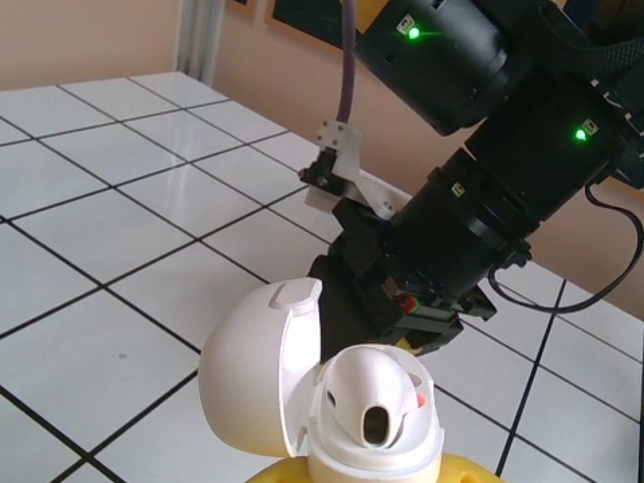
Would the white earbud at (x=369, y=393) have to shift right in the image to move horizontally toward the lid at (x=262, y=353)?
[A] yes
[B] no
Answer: [B]
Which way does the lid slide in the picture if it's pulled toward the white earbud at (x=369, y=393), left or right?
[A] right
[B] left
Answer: [A]
